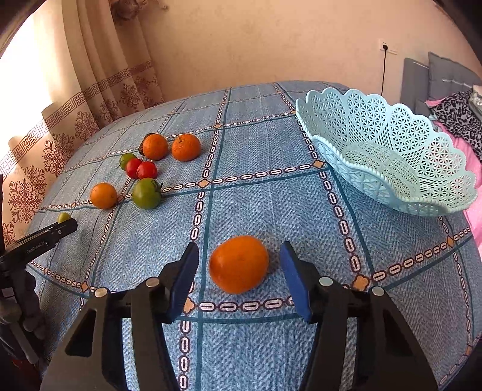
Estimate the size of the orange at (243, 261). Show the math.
Real size: about 4.1 cm
Endpoints: (211, 278), (266, 250)
Apparent size = sqrt((266 - 211)^2 + (278 - 250)^2) = 62 px
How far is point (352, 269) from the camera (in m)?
0.109
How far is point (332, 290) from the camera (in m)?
0.067
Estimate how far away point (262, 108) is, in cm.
30.1
